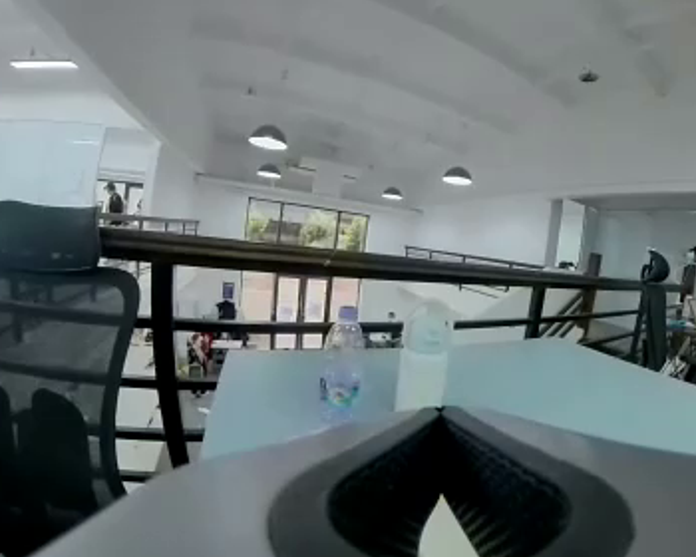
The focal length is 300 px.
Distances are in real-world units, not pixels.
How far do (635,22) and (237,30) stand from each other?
15.458 feet

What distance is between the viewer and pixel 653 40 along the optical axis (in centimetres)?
154.5

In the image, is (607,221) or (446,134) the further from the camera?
(446,134)

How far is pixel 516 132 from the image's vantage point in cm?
466.3

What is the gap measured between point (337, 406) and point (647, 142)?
4.846 meters

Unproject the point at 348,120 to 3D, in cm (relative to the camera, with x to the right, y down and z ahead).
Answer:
(-9.4, -283.6, 509.0)

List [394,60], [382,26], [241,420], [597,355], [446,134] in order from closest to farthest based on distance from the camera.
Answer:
[241,420]
[597,355]
[382,26]
[394,60]
[446,134]

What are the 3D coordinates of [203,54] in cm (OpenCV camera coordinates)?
(-228.5, -310.9, 372.6)

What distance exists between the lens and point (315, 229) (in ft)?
21.160

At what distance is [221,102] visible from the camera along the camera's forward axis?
16.645 feet

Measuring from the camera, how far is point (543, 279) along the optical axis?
113.2 cm

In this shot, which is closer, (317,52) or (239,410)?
(239,410)

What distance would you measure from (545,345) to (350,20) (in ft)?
13.054

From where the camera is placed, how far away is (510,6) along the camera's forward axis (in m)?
2.118

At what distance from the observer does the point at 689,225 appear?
260.3 cm

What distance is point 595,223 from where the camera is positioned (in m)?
4.023

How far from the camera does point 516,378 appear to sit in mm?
660

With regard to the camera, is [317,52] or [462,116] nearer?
[317,52]

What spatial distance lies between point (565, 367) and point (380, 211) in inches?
241.85

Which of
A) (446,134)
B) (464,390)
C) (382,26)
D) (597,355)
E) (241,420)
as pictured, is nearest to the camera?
(241,420)

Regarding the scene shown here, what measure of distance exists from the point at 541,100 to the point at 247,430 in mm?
5329

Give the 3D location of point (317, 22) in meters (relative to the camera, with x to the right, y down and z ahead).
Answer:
(-0.574, -3.073, 3.055)

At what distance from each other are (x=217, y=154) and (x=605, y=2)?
22.603 ft
